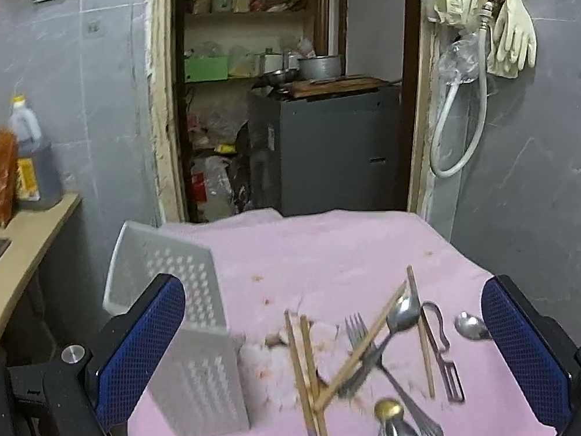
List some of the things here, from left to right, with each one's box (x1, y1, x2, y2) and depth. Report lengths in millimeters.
- clear plastic jug: [9, 95, 63, 210]; 578 mm
- white plastic basket: [103, 222, 227, 331]; 273 mm
- metal pot: [299, 55, 342, 81]; 1501 mm
- metal spoon: [338, 295, 421, 398]; 400 mm
- metal spoon: [454, 311, 492, 341]; 382 mm

